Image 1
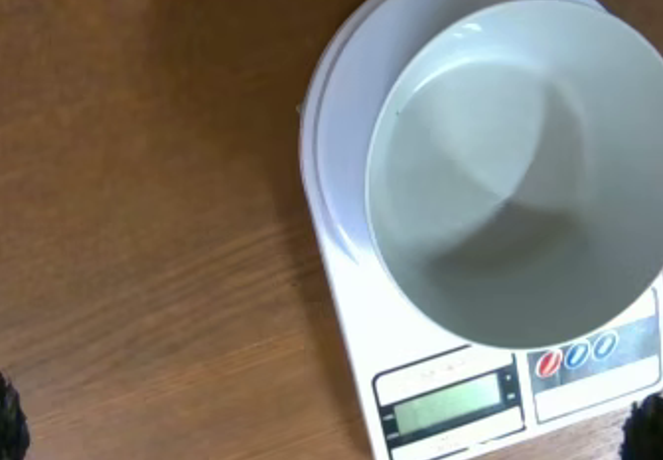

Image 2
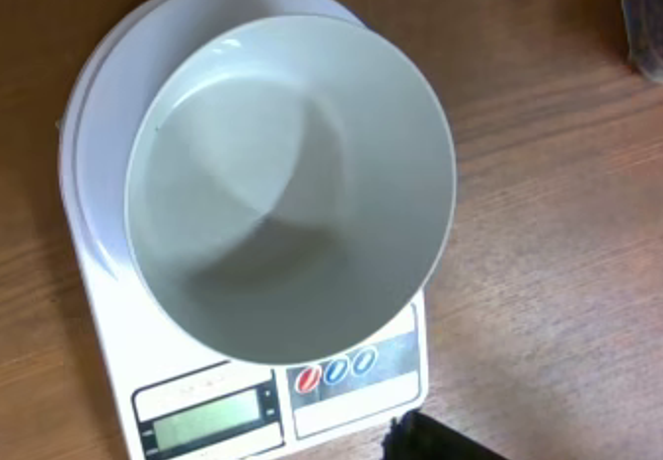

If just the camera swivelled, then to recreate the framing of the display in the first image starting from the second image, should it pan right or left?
left
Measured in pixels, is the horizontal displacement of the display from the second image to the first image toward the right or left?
right
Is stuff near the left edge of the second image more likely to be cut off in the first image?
no
